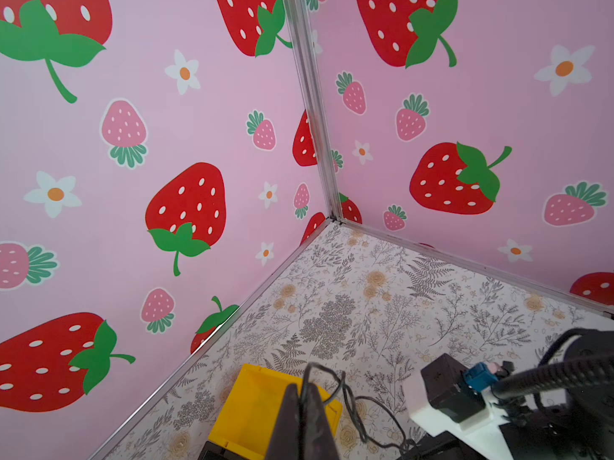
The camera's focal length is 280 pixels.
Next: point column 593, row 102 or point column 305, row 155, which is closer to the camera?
point column 593, row 102
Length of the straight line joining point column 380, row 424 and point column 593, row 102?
approx. 0.549 m
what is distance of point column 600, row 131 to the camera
approx. 0.419 m
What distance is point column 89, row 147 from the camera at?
approx. 0.430 m
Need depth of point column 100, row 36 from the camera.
approx. 0.405 m
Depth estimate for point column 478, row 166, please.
approx. 0.559 m
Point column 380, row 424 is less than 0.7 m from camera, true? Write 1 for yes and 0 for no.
1
